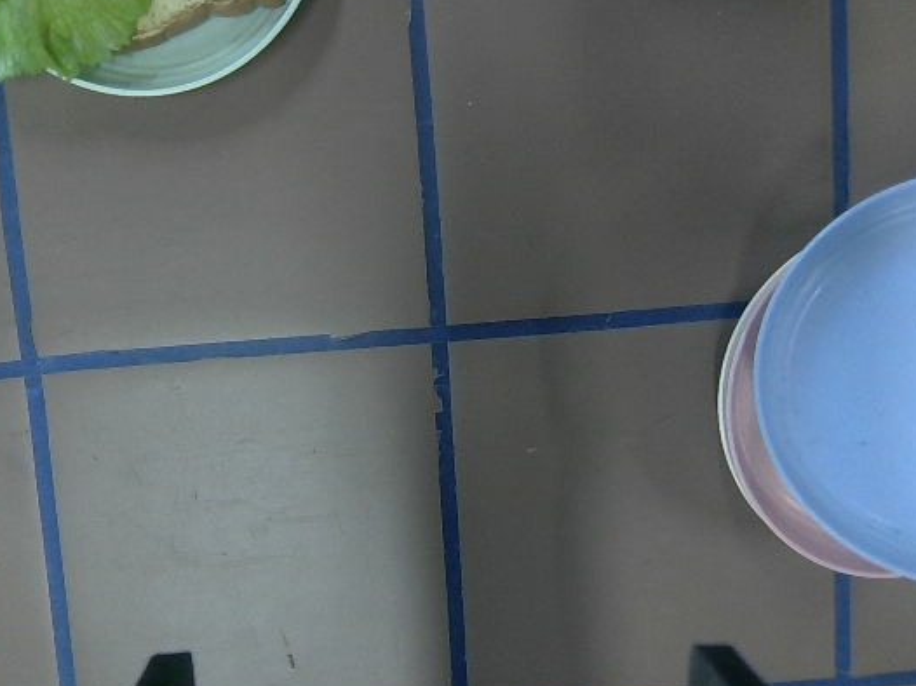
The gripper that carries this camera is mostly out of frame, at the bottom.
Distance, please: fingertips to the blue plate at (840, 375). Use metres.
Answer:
0.413 metres
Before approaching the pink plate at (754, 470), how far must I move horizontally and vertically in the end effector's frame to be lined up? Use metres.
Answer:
0.208 metres to the right, 0.032 metres down
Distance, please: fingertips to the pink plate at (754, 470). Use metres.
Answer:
0.377 metres
